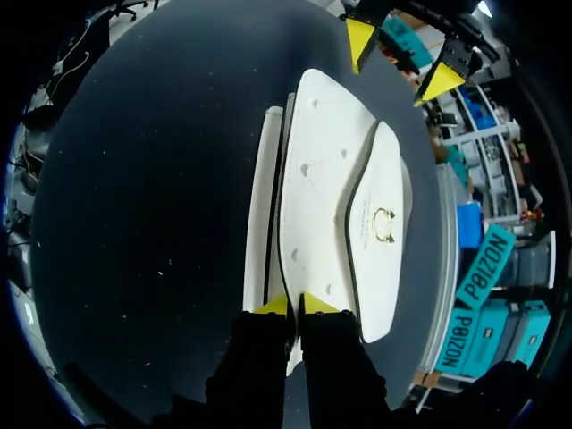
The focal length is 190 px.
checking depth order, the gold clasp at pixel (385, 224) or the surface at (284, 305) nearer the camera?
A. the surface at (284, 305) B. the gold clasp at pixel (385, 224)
A.
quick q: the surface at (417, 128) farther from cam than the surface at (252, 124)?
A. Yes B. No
A.
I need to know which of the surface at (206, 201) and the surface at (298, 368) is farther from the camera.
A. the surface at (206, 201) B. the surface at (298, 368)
B.
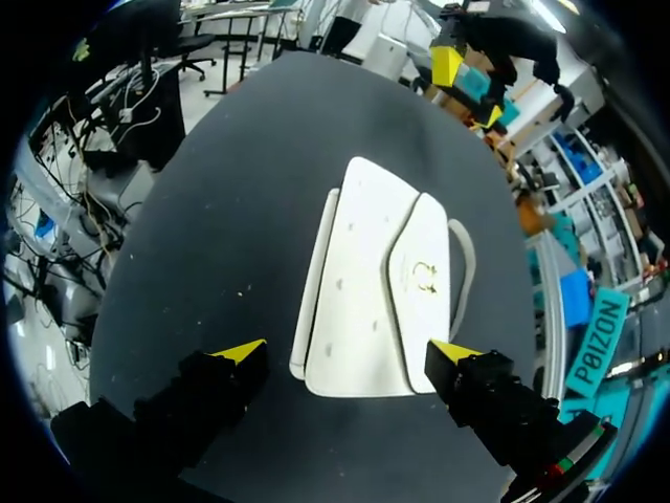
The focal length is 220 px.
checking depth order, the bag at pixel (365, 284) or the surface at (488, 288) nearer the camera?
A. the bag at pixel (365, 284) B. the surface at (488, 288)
A.
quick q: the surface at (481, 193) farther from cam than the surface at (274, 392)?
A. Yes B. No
A.
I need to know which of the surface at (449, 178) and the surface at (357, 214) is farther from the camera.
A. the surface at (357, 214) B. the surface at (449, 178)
B.
